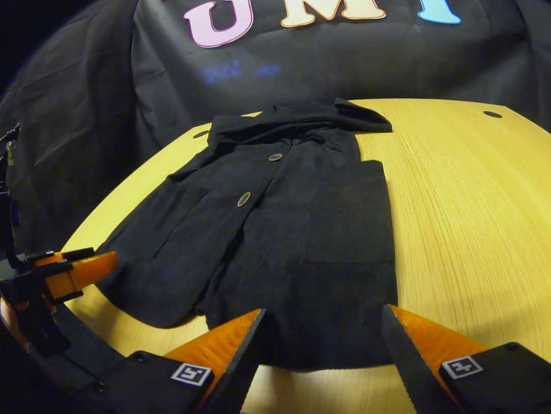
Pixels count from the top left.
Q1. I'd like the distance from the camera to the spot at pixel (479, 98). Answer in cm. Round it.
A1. 56

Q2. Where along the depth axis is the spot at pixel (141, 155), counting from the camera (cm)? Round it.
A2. 98

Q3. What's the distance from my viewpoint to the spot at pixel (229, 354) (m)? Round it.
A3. 0.09

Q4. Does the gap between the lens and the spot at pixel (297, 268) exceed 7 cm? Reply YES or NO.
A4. YES.

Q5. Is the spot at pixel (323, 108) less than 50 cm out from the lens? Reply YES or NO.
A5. YES.

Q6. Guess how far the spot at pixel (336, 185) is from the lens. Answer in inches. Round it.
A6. 10

